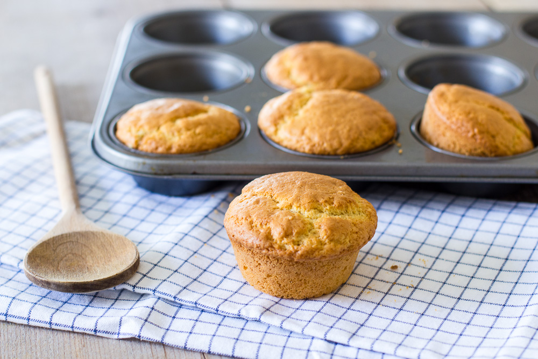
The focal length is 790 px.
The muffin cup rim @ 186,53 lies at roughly 21 in from the camera.
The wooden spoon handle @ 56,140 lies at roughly 18 in from the camera.
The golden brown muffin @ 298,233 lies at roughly 14 in from the camera.
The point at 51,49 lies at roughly 26 in from the camera.
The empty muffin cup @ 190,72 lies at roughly 21 in from the camera.
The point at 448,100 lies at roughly 17 in from the camera.
